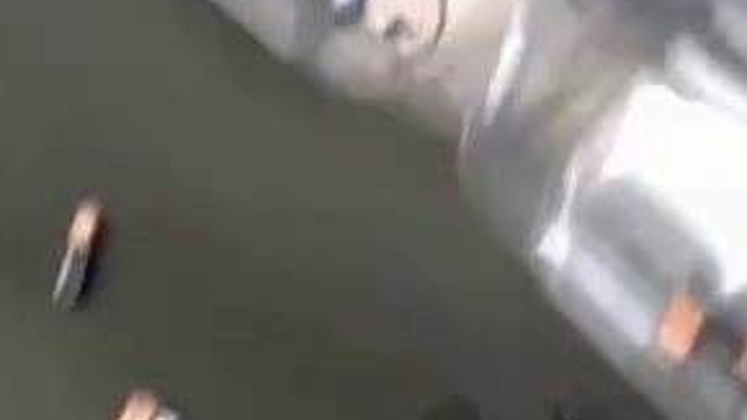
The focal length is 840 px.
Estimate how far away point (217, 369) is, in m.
0.367
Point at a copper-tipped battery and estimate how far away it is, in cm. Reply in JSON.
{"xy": [88, 217], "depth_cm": 38.4}
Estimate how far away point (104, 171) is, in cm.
39.3
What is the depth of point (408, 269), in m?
0.347
